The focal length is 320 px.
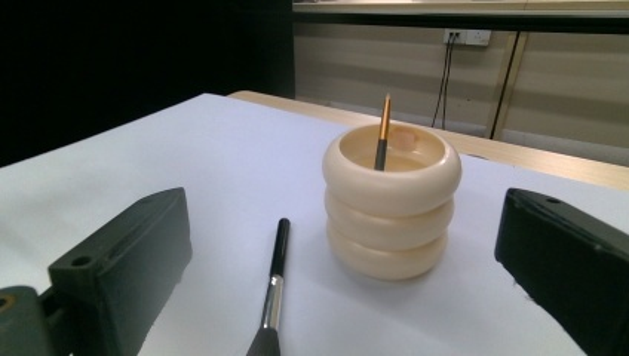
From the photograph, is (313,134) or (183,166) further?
(313,134)

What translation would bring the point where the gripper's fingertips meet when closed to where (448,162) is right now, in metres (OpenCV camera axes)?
(0.083, -0.016, 0.108)

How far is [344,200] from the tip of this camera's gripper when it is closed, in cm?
12.1

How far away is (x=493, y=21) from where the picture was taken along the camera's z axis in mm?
941

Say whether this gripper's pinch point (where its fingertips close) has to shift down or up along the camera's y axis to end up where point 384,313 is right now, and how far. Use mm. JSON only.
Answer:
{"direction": "down", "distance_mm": 93}

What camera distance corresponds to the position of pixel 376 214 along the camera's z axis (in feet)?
0.728

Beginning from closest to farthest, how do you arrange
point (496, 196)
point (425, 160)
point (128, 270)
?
point (128, 270)
point (425, 160)
point (496, 196)

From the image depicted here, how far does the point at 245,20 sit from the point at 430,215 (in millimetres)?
1356

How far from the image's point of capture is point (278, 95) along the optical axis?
151.1cm

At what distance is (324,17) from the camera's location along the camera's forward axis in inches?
48.48

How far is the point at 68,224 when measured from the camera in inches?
13.45

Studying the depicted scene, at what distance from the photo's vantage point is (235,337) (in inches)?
8.85

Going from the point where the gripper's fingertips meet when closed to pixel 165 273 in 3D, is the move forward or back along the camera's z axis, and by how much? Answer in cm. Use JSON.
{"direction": "back", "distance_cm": 3.6}

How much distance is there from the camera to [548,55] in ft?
3.939

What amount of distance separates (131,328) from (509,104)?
1.578m

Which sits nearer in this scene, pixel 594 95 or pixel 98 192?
pixel 98 192

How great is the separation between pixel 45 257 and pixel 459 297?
0.369 metres

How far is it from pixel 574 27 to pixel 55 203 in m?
1.180

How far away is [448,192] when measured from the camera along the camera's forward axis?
218mm

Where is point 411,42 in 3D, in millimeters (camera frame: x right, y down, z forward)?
(435, -601, 1431)

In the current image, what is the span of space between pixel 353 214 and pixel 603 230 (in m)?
0.176

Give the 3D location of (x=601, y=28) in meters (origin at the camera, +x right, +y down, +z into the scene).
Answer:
(0.734, -0.378, 0.820)

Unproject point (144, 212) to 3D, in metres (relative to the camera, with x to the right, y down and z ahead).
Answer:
(-0.040, 0.008, 0.075)

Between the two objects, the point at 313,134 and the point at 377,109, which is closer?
the point at 313,134

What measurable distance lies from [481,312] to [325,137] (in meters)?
0.316

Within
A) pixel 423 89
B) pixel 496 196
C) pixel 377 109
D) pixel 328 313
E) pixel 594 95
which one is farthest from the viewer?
pixel 377 109

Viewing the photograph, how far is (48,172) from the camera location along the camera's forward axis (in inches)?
17.25
